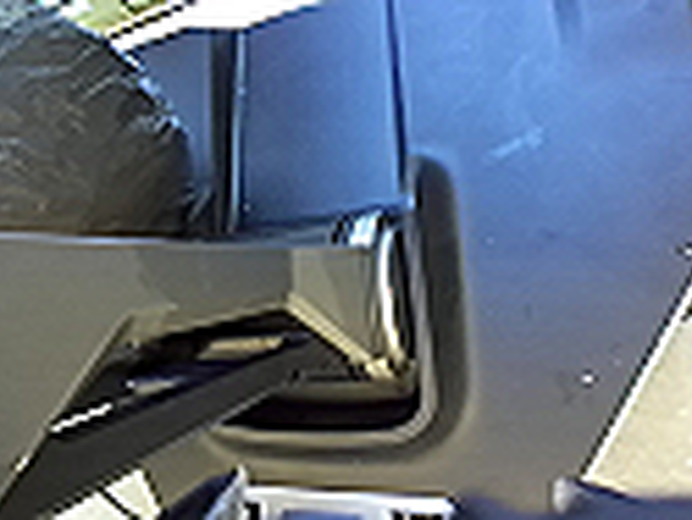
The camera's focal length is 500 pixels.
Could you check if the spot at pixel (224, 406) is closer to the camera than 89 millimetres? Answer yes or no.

no

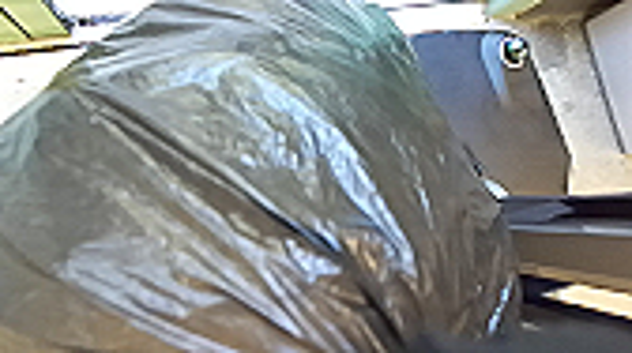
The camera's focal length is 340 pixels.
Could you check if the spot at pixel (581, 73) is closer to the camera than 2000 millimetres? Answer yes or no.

yes

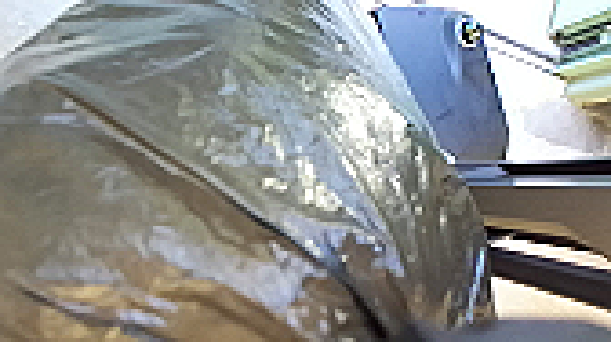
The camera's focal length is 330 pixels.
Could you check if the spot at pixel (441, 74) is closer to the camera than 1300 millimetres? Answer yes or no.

yes

